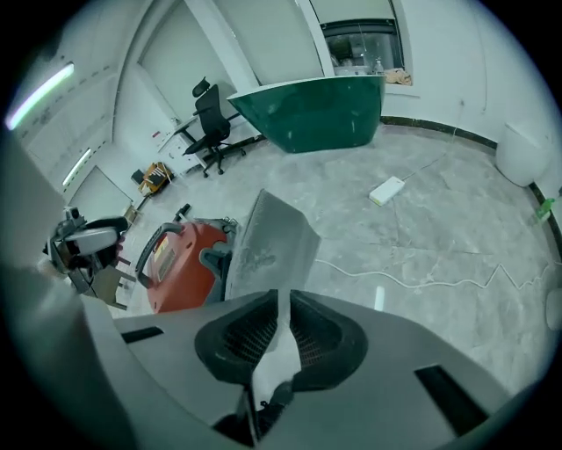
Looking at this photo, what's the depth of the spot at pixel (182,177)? 2.419 m
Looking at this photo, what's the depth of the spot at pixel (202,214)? 1.112 m
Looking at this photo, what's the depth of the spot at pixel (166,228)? 0.204 m
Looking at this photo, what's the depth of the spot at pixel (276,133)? 0.971 m
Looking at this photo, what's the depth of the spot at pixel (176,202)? 1.642 m
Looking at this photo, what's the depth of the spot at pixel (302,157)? 1.045 m
